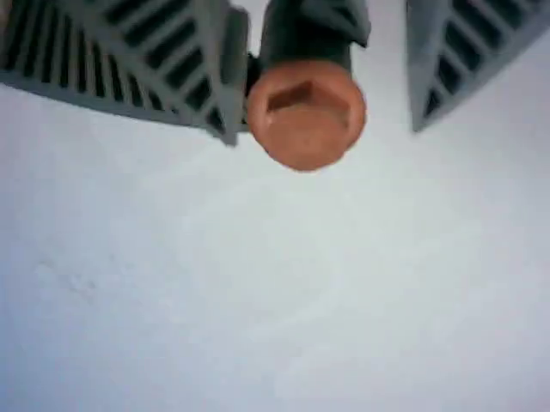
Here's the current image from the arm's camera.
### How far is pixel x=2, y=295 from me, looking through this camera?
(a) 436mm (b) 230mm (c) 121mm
(b) 230mm

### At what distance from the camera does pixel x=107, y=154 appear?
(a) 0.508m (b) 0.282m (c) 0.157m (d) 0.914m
(b) 0.282m

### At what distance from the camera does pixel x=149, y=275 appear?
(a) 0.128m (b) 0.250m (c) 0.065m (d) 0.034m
(b) 0.250m

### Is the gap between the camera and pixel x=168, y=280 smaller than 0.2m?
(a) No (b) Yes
(a) No

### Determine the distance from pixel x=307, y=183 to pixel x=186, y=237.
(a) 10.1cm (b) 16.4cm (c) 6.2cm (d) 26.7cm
(a) 10.1cm

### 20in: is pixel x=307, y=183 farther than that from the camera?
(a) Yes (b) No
(b) No

